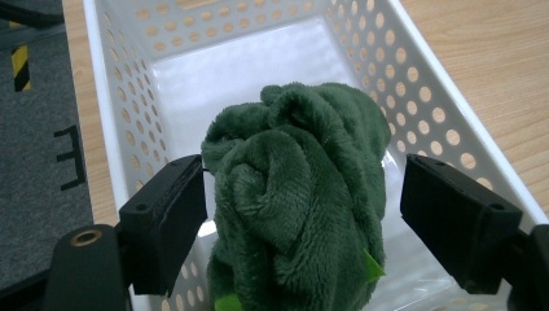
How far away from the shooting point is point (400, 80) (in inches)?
6.80

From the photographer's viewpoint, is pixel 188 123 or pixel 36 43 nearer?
pixel 188 123

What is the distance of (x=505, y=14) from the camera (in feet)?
0.835

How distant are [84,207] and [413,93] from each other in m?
0.910

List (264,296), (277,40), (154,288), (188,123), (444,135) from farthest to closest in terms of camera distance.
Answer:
(277,40), (188,123), (444,135), (264,296), (154,288)

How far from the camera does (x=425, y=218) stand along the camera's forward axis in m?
0.088

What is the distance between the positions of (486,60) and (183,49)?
0.257 metres

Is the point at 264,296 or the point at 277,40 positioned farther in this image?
the point at 277,40

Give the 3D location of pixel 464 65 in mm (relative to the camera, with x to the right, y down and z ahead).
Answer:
(161, -77, 236)

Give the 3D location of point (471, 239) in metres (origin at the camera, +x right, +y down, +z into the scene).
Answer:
(0.049, 0.021, 0.070)

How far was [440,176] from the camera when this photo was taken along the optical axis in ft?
0.268

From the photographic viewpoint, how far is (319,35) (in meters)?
0.241

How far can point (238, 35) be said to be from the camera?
237 millimetres

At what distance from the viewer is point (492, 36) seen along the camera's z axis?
0.809ft

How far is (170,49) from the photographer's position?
228 mm

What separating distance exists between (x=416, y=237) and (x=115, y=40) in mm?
232

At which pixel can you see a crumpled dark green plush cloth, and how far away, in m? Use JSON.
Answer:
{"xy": [298, 200], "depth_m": 0.098}
